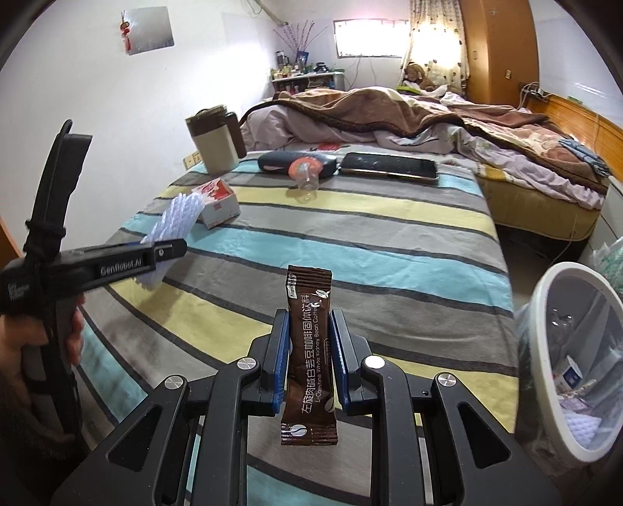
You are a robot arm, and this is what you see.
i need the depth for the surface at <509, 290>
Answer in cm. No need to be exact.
Roughly 16 cm

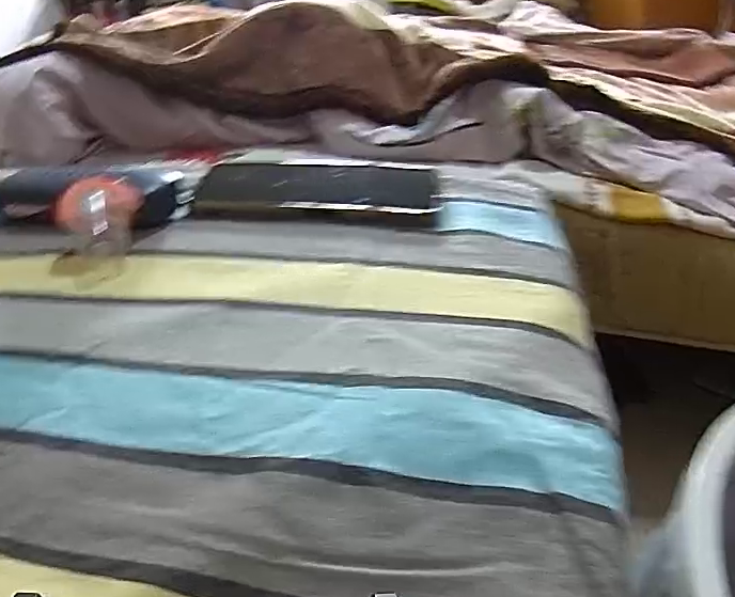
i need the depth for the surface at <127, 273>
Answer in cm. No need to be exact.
Roughly 34 cm

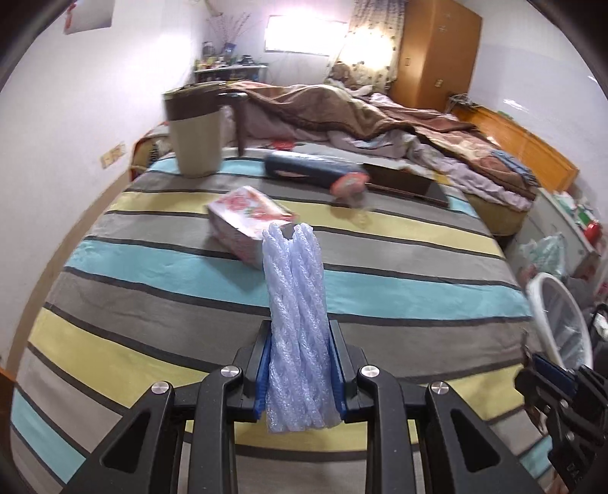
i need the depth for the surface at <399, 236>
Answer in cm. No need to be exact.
Roughly 25 cm

